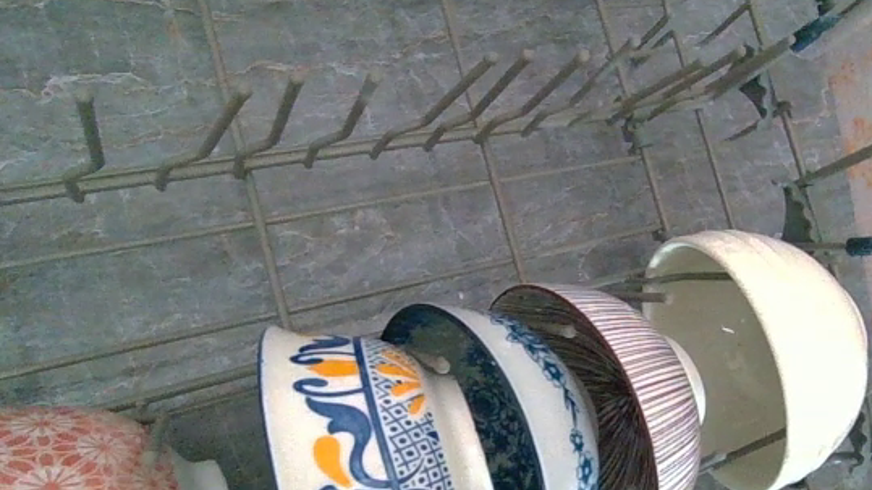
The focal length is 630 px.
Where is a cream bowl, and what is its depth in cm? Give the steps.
Position in the image: (774, 335)
Endpoints: (717, 231), (816, 467)
Apparent span = sqrt((816 - 717)**2 + (467 - 231)**2) = 256 px
True span ~ 9.8 cm
Distance from the camera = focal length * true span / apparent span = 630 * 9.8 / 256 = 24.1 cm
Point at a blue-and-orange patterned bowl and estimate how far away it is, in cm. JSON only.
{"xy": [379, 461], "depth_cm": 17.4}
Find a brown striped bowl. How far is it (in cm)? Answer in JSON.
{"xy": [634, 377], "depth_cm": 19.7}
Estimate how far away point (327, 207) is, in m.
0.310
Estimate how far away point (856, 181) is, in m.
0.515
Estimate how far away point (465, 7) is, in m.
0.357
